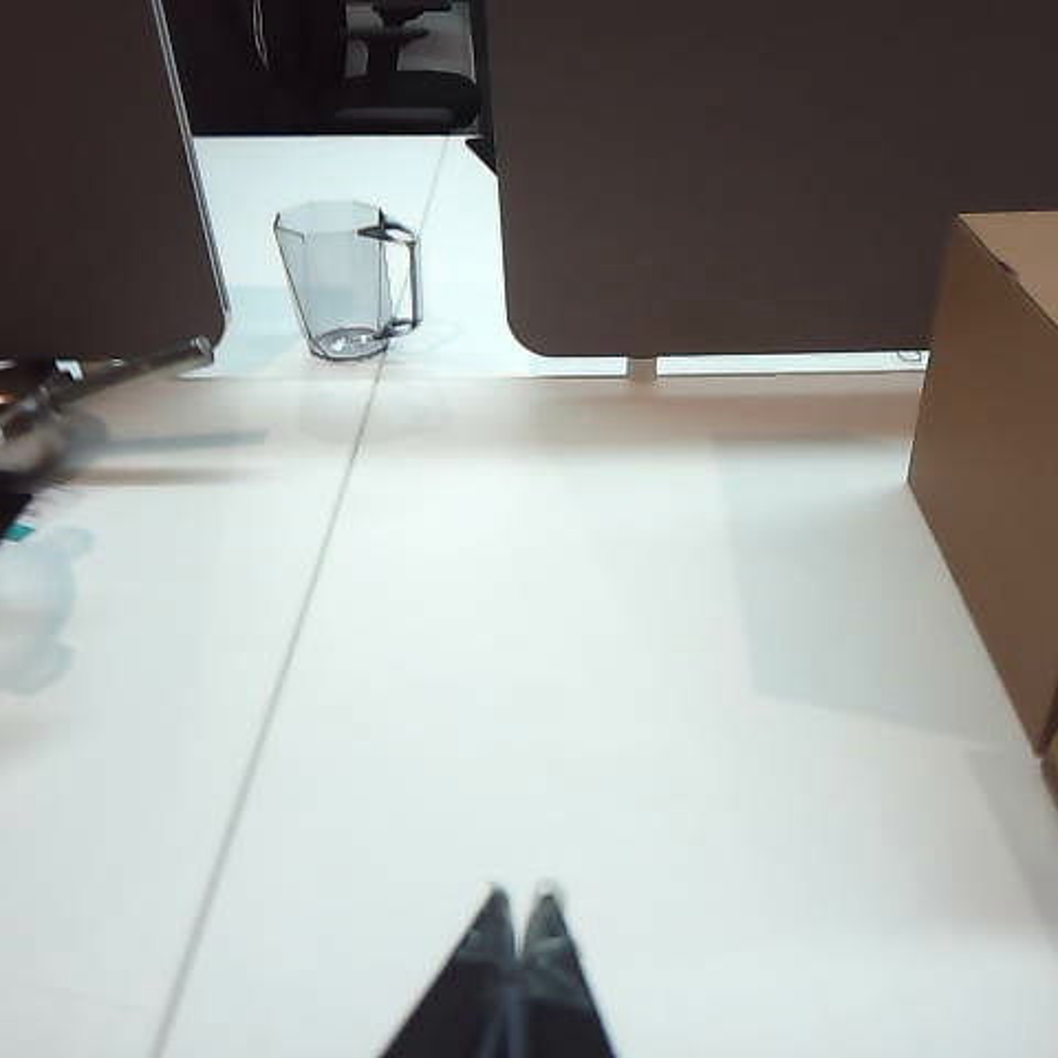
- Suppose you trimmed away the left half of the picture. Would most of the cup at [331, 243] remain?
- no
- If the camera pans right, will the cup at [331, 243] drift toward the middle of the frame?
- no
